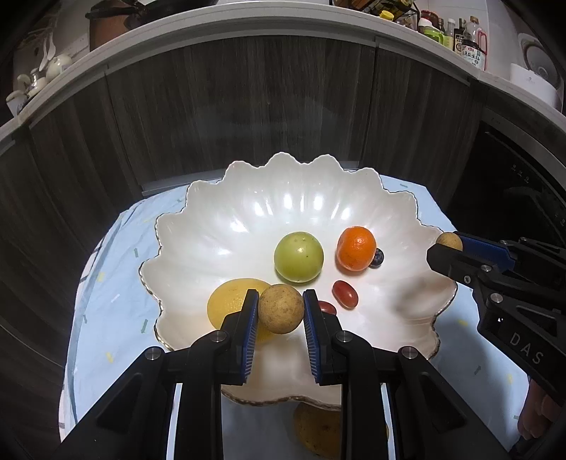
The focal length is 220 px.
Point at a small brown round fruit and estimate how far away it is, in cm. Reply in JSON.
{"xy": [280, 309], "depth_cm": 10.4}
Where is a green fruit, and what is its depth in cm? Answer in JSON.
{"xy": [298, 257], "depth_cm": 19.1}
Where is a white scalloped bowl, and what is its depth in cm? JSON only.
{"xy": [248, 212], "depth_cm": 26.7}
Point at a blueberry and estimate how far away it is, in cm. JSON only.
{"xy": [379, 257], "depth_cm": 21.7}
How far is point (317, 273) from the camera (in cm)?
20.3
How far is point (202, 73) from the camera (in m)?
0.313
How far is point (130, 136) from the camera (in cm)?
36.8
